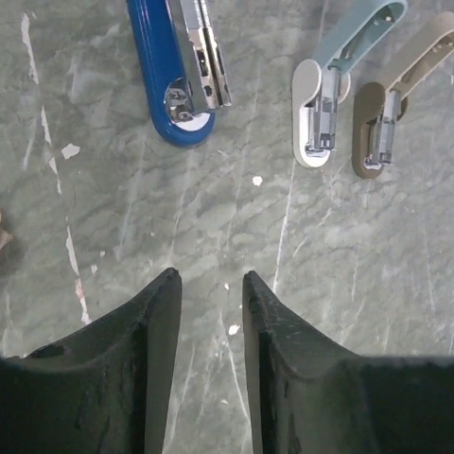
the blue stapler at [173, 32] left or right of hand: left
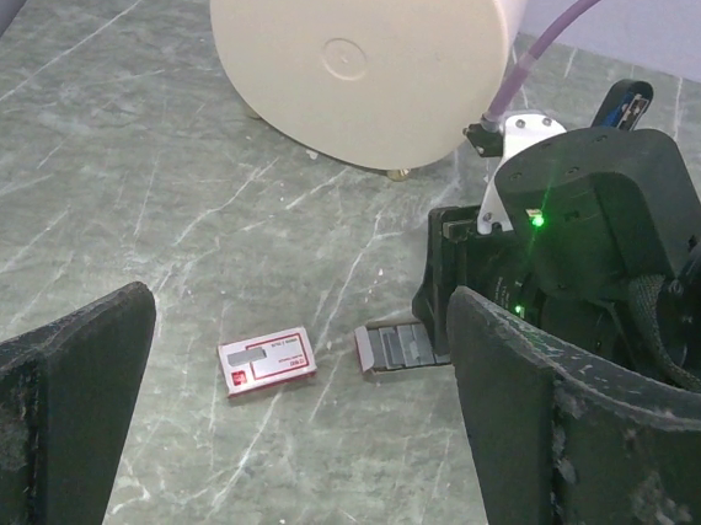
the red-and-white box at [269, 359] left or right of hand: left
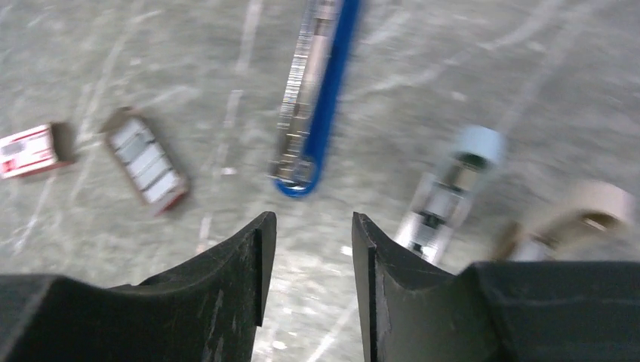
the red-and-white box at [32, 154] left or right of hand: left
